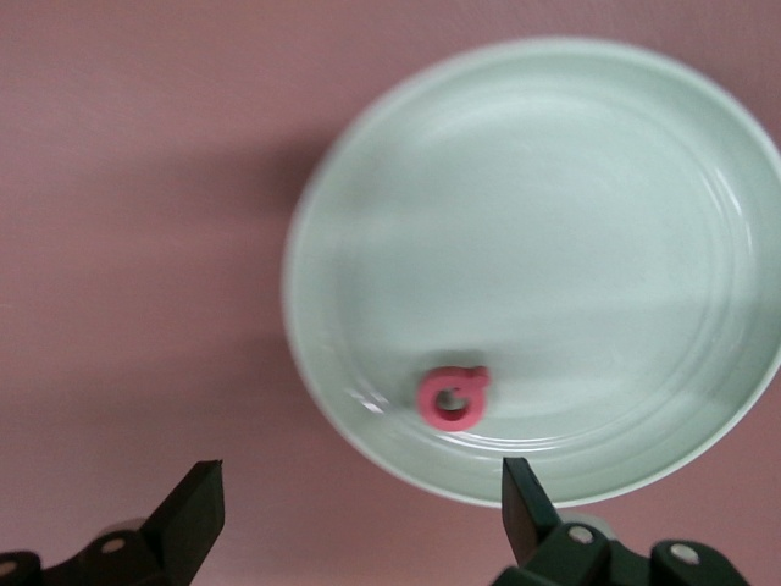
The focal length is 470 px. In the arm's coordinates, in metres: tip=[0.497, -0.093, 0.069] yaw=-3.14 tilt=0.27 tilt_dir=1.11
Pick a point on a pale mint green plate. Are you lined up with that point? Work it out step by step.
Pale mint green plate: pixel (552, 213)
Going straight down, the gripper lands at: (386, 370)
Error right in the image ≈ 0.069 m
Error up in the image ≈ 0.076 m
Image right, in the arm's axes = (cos(yaw), sin(yaw)) = (cos(-3.14), sin(-3.14)) = (-1.000, -0.002)
Image up, in the arm's axes = (-sin(yaw), cos(yaw)) = (0.002, -1.000)
Move = error right × image right + error up × image up = 0.069 × (-1.000, -0.002) + 0.076 × (0.002, -1.000) = (-0.069, -0.076) m
New position = tip + move = (0.497, -0.093) + (-0.069, -0.076) = (0.428, -0.169) m
Distance to move = √((-0.069)² + (-0.076)²) = 0.103 m
Lined up (within 0.02 m)? 0.103 ≥ 0.02, so no
